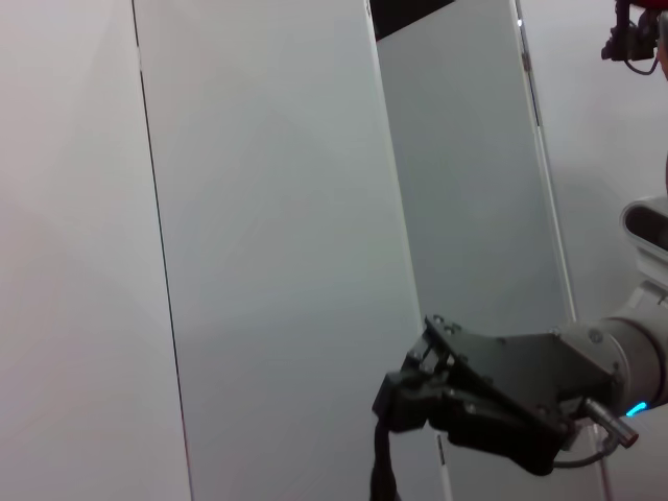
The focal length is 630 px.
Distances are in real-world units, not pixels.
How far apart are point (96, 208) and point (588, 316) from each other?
3.078 ft

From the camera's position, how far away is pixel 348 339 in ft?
3.036

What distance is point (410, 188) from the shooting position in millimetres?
1460

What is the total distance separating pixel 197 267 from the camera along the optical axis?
974mm

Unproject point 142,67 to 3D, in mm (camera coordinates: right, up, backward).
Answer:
(-293, 296, -1017)

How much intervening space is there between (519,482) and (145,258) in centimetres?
84.4

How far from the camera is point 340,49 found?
0.958 m

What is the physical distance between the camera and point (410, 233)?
4.781ft

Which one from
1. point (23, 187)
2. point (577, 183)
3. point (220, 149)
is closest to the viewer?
point (23, 187)

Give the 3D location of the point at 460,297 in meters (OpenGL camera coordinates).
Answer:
(0.291, -0.097, -1.383)

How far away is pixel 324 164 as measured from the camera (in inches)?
37.35

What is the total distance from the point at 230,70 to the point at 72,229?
350mm

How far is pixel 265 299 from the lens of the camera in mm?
951

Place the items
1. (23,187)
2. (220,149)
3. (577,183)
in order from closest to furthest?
(23,187)
(220,149)
(577,183)

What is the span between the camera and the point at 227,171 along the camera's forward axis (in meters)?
0.976

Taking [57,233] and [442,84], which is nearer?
[57,233]

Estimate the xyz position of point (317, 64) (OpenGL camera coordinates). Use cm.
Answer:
(-1.4, 28.6, -96.1)

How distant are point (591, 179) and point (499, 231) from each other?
203 mm

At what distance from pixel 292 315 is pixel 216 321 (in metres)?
0.119

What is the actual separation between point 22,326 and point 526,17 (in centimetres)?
112.2

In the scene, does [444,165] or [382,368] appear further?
[444,165]

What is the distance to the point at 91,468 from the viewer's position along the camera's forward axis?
77.9 cm

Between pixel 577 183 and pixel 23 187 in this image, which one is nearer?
pixel 23 187
